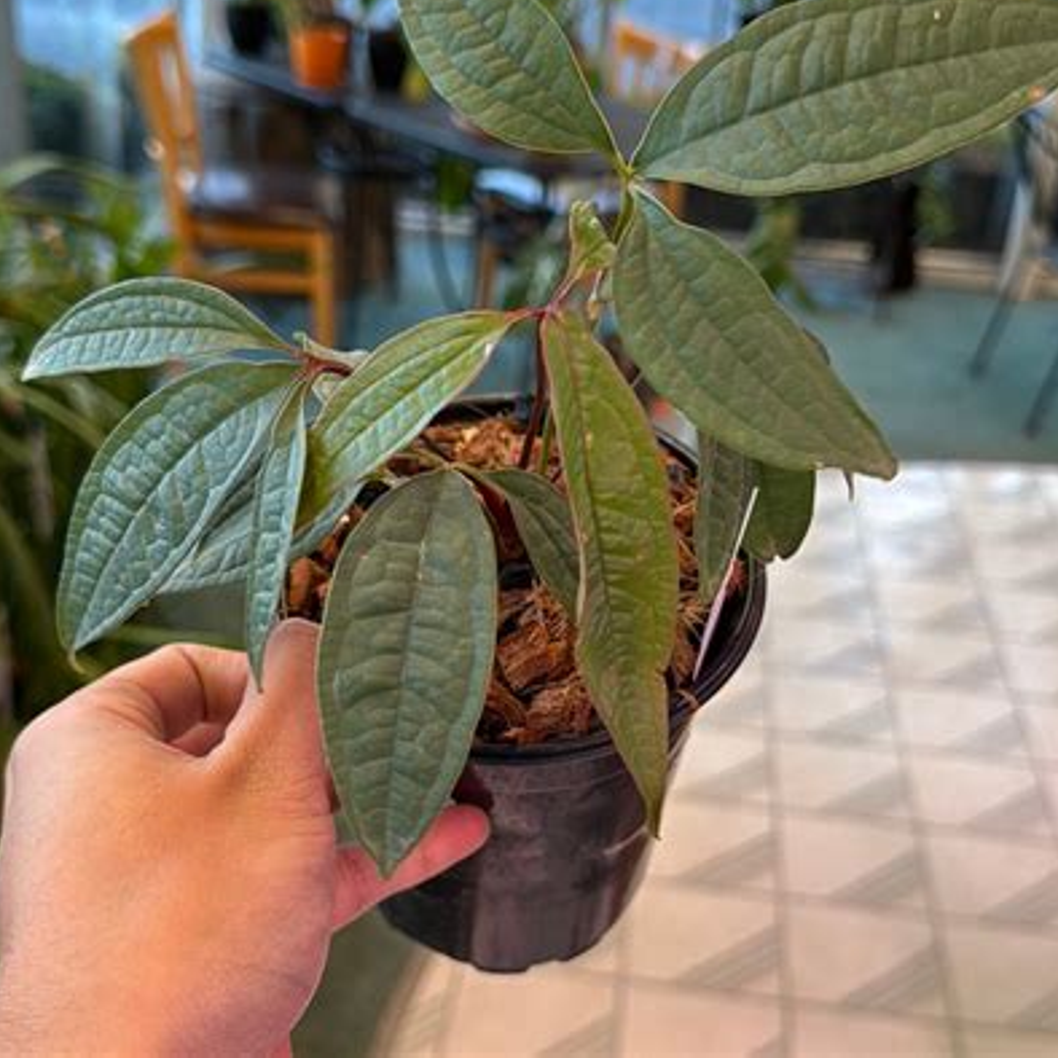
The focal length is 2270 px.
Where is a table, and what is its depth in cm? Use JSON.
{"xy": [430, 124], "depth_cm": 439.7}
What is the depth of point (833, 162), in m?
1.092
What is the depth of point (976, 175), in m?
5.843
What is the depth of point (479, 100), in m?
1.168
